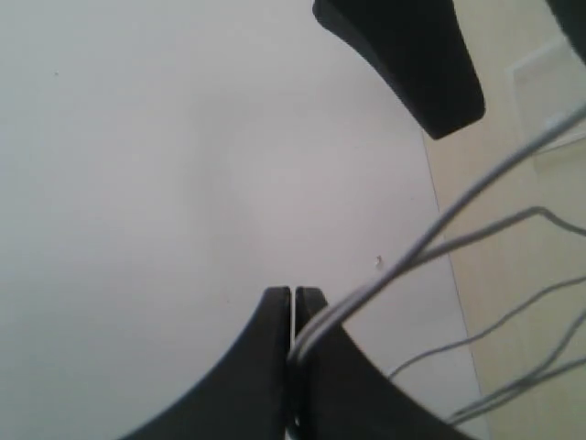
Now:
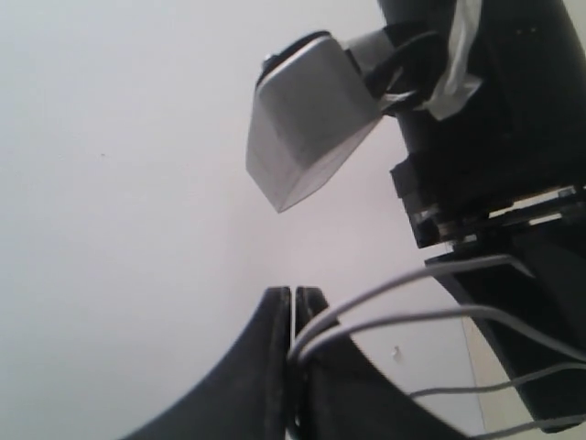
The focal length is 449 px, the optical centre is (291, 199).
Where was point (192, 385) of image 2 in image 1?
[177, 304]
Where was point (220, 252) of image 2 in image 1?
[194, 172]
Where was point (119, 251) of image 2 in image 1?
[86, 176]
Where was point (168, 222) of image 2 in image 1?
[136, 143]
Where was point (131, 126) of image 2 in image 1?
[83, 39]
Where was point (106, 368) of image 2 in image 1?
[87, 293]
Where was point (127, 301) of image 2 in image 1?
[101, 226]
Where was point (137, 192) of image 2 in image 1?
[99, 112]
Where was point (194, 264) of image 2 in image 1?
[168, 186]
